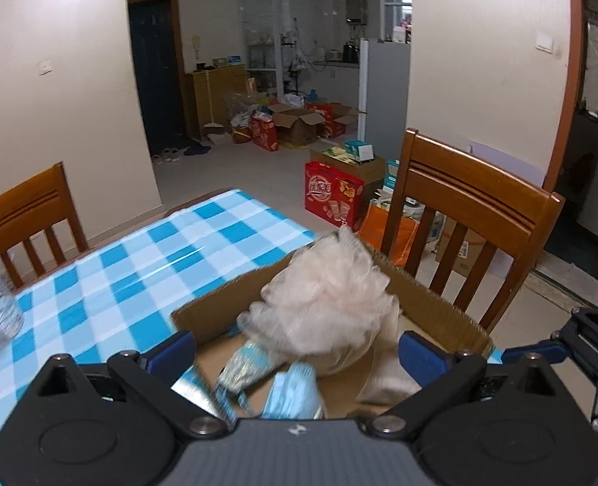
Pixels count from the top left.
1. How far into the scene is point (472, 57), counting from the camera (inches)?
Point (472, 57) sits 45.8 inches from the camera.
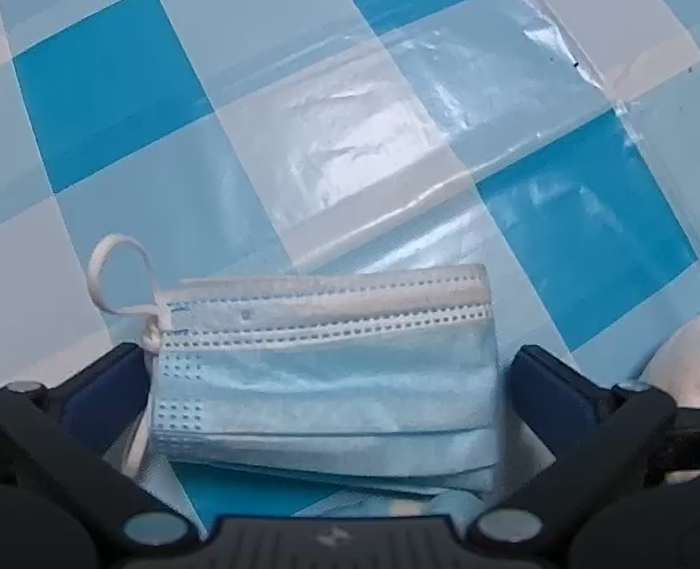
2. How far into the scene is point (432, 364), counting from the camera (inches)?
Point (432, 364) sits 5.1 inches from the camera.
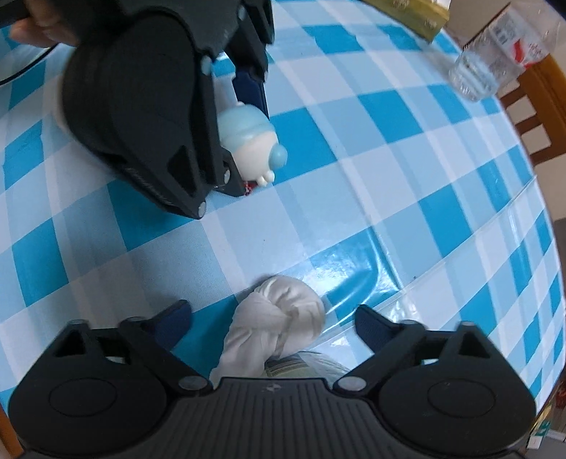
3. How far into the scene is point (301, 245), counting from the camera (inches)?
Point (301, 245) sits 7.2 inches from the camera.
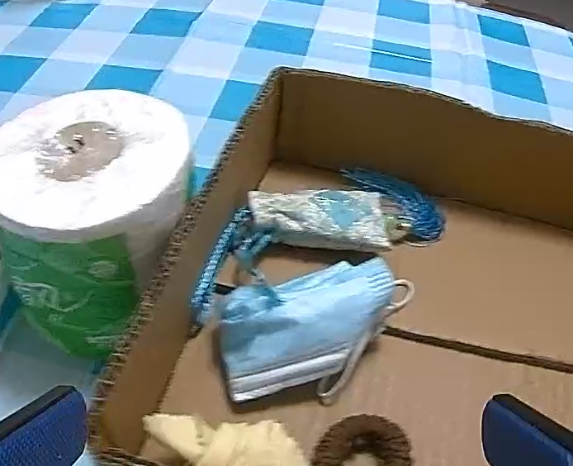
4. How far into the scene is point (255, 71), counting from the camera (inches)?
Point (255, 71) sits 19.4 inches from the camera.
